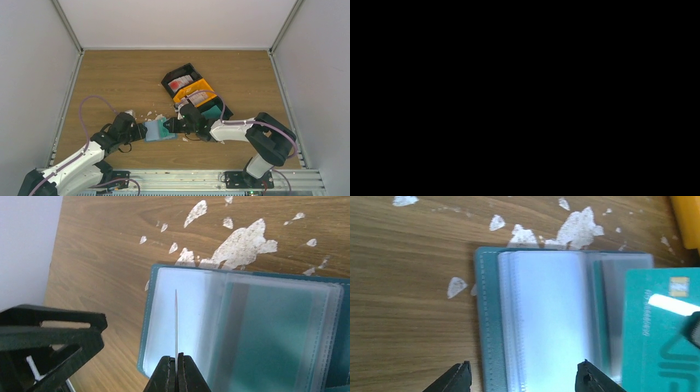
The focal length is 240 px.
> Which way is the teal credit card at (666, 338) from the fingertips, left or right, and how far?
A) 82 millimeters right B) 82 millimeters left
A) 82 millimeters right
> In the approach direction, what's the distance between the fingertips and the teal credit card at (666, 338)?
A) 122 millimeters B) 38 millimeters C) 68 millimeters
B) 38 millimeters
